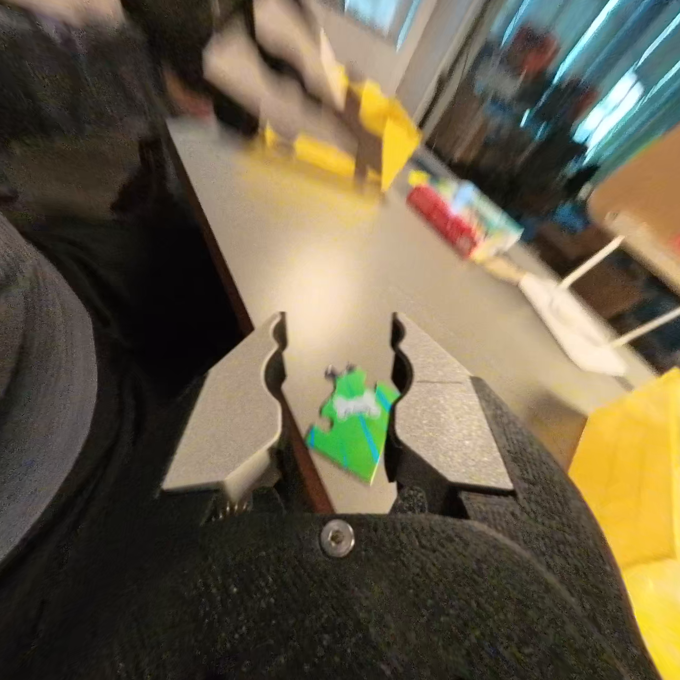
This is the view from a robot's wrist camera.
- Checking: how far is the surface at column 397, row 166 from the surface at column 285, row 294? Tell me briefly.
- 404 mm
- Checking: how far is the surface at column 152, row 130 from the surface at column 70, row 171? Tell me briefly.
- 1358 mm
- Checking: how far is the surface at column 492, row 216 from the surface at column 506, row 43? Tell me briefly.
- 4037 mm
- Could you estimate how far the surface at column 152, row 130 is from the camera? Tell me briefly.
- Around 264 mm.
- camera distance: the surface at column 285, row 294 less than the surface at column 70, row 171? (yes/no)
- yes
